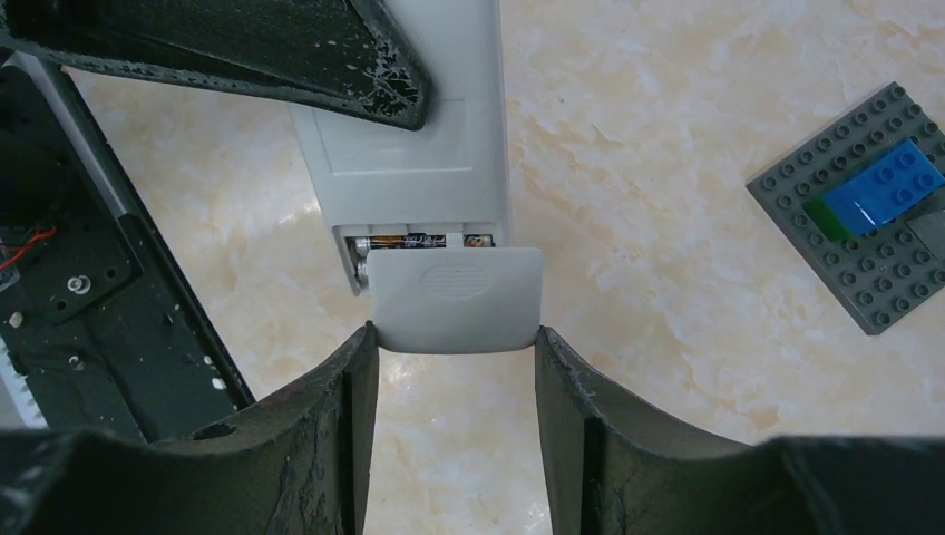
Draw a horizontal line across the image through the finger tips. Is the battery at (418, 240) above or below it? above
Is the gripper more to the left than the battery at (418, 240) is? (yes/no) no
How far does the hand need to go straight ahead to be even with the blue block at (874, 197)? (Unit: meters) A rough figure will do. 0.14
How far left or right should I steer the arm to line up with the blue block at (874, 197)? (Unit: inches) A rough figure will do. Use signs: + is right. 10
